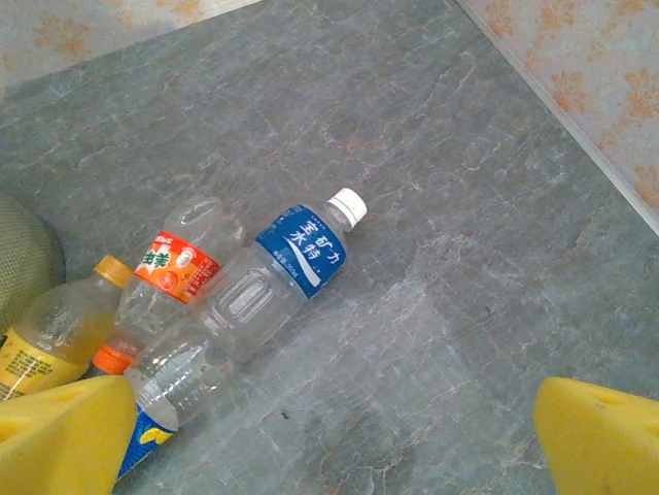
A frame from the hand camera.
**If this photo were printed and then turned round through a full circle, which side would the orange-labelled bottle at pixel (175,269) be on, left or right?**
left

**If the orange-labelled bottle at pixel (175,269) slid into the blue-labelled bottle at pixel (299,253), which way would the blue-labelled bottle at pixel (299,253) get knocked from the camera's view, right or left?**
right

